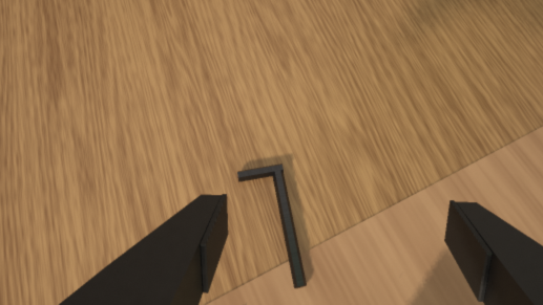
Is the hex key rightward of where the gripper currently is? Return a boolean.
False
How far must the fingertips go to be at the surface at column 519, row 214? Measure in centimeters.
About 17.4 centimeters.
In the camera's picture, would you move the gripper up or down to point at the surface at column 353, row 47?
Up.
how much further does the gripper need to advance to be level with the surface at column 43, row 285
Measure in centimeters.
About 6.6 centimeters.
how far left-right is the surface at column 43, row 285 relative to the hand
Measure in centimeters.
14.3 centimeters to the left.
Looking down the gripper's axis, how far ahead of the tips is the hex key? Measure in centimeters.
About 9.5 centimeters.
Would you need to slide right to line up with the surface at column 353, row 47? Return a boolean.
True
